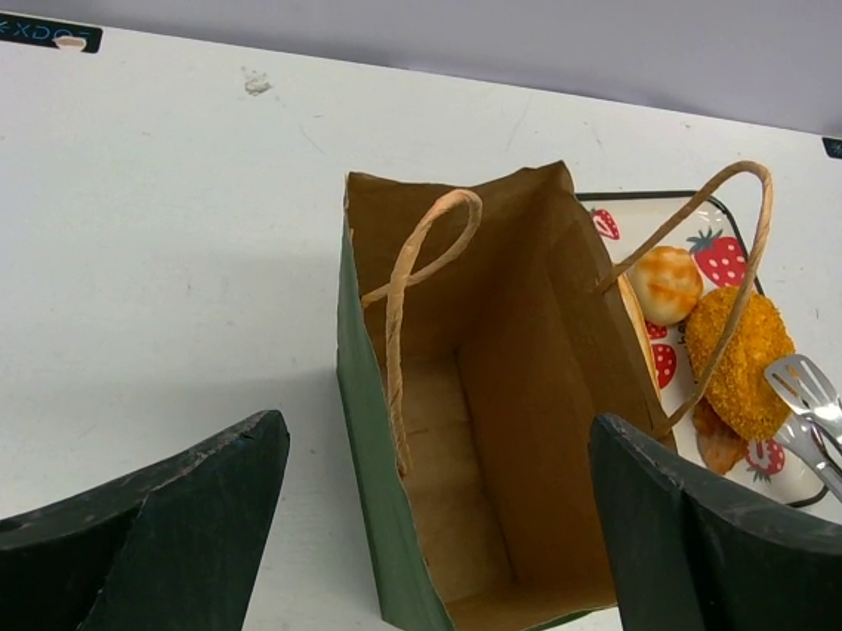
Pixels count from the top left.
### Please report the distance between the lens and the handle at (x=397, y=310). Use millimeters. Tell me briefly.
From the lens, the handle at (x=397, y=310) is about 155 mm away.

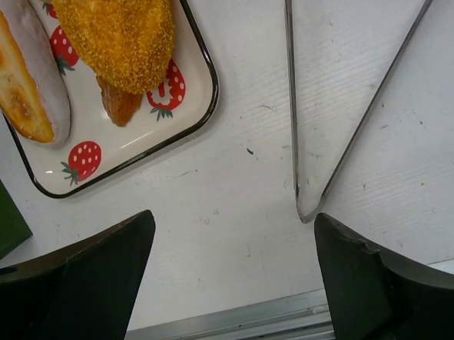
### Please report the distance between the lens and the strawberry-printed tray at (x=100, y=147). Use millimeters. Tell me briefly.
From the lens, the strawberry-printed tray at (x=100, y=147) is about 344 mm away.

